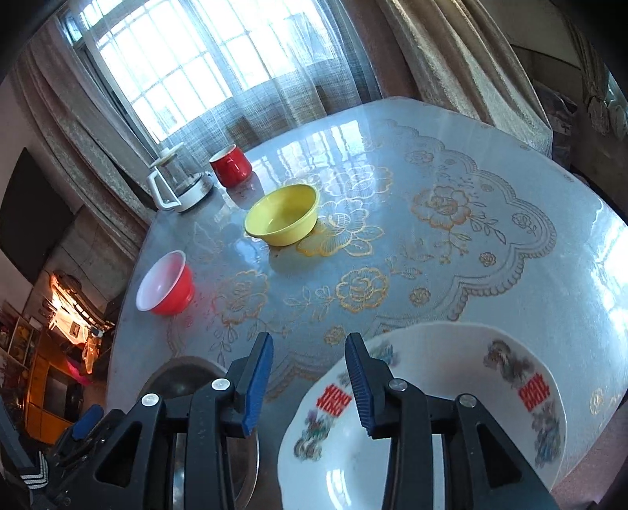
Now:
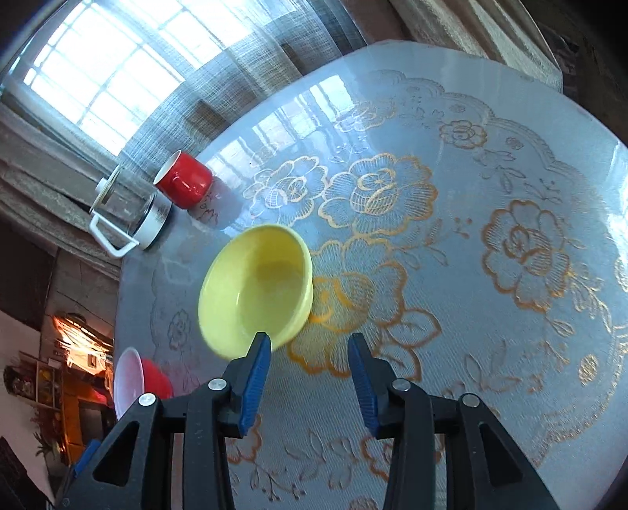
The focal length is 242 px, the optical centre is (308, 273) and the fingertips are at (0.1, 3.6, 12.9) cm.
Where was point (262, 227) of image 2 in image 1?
[293, 185]
